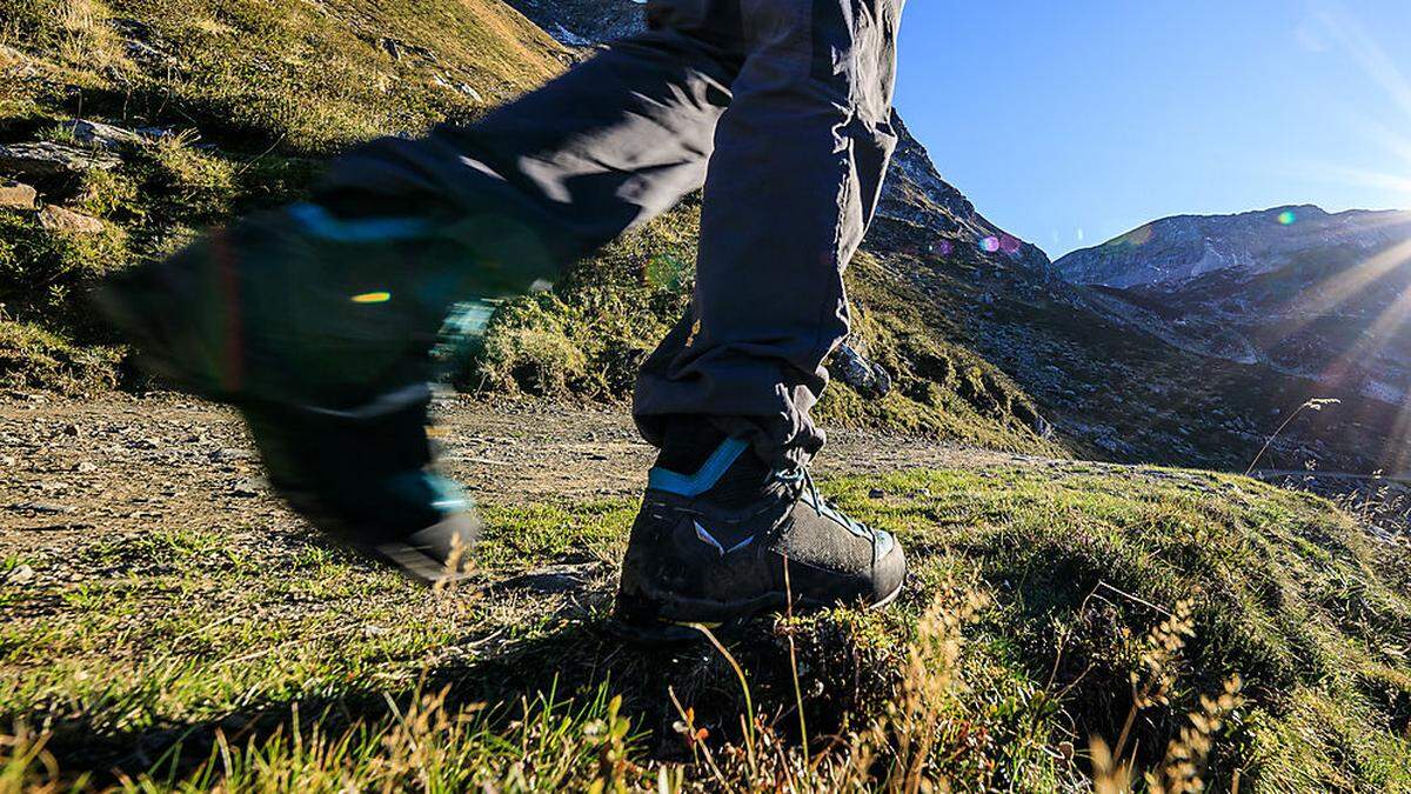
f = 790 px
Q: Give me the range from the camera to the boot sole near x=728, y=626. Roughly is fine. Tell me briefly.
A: The depth of the boot sole near x=728, y=626 is 0.80m.
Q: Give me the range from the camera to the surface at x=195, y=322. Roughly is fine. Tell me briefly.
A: The depth of the surface at x=195, y=322 is 0.65m.
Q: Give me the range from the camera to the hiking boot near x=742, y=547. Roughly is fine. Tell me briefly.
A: The depth of the hiking boot near x=742, y=547 is 0.81m.
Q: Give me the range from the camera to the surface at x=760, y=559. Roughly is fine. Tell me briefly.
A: The depth of the surface at x=760, y=559 is 0.81m.
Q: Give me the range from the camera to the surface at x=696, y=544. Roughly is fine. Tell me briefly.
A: The depth of the surface at x=696, y=544 is 0.79m.
